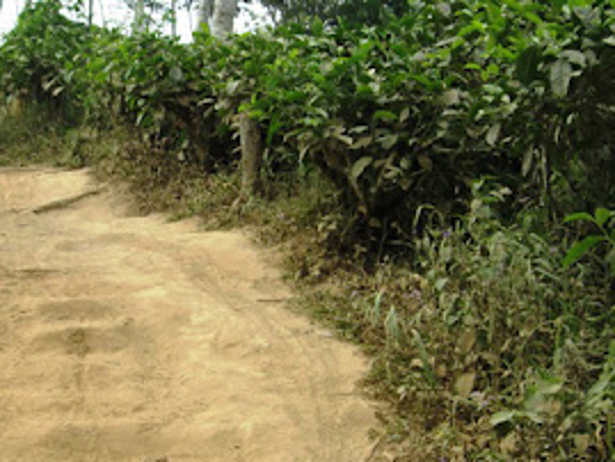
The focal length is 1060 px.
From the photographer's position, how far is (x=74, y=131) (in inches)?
374

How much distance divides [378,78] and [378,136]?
0.36 metres

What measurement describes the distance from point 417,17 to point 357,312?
1453 mm

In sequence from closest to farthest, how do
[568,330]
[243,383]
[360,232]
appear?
1. [568,330]
2. [243,383]
3. [360,232]

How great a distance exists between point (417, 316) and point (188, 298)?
4.73 feet

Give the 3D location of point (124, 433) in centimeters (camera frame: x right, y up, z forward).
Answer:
(-75, -83, 432)

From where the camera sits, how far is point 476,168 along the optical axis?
5.08 metres

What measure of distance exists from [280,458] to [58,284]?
2191 mm

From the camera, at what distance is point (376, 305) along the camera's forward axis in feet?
15.7

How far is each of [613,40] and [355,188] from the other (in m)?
1.84

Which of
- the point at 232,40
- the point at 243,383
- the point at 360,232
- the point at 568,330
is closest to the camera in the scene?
the point at 568,330

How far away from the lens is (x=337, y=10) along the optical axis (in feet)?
60.9

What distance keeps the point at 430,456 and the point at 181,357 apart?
148 cm

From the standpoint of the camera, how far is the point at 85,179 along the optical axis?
852cm

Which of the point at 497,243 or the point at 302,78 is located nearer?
the point at 497,243

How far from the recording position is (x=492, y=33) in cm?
403

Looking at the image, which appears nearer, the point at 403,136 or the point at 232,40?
the point at 403,136

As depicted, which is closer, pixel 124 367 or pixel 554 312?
pixel 554 312

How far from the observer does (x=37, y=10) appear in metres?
10.4

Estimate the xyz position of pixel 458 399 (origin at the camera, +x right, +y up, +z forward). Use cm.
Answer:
(53, -60, 388)

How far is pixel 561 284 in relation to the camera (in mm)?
4113

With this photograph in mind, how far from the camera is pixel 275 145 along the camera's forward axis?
6688 millimetres

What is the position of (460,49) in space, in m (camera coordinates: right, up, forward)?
(0.68, 0.81, 4.81)
